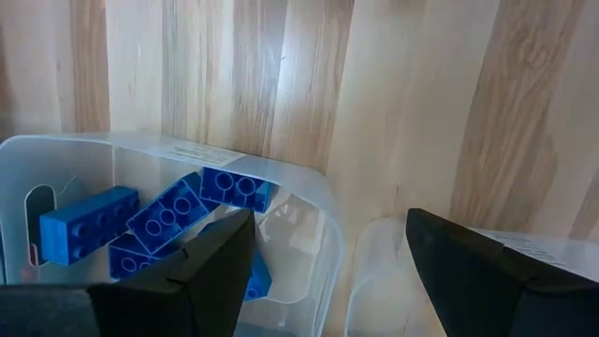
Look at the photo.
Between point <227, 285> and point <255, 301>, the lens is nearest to point <227, 285>.
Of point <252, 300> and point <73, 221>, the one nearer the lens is point <73, 221>.
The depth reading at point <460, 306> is 8 centimeters.
